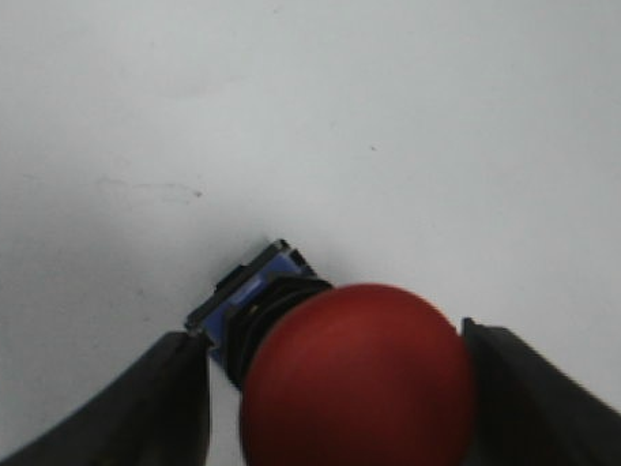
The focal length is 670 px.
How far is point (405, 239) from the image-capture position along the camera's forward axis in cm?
19.0

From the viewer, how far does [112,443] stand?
0.083 meters

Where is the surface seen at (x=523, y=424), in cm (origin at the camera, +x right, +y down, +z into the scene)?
(3.0, 2.7, 9.3)

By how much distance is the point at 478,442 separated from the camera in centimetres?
11.1

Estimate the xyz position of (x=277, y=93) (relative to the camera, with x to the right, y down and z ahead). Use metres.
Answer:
(-0.009, -0.037, 0.177)

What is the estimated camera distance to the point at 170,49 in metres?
0.168

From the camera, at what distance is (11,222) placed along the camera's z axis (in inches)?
6.21

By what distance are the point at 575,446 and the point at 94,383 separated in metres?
0.119

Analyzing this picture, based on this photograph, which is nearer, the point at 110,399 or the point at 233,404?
the point at 110,399

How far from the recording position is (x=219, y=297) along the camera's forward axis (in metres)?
0.164

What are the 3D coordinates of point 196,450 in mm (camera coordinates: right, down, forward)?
(-19, 36, 114)

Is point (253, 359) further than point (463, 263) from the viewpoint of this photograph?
No

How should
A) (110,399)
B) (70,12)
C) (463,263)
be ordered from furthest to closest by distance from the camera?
1. (463,263)
2. (70,12)
3. (110,399)

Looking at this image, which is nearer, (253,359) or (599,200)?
(253,359)

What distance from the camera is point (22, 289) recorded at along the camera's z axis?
159 mm

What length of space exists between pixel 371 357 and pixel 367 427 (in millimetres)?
11

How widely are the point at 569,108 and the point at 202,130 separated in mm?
116

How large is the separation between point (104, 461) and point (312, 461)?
0.034 metres

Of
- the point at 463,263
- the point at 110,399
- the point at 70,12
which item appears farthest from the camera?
the point at 463,263

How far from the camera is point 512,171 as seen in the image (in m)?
0.201

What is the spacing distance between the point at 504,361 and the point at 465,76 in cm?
11.5

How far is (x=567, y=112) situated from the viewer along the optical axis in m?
0.208

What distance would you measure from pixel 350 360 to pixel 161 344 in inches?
1.33
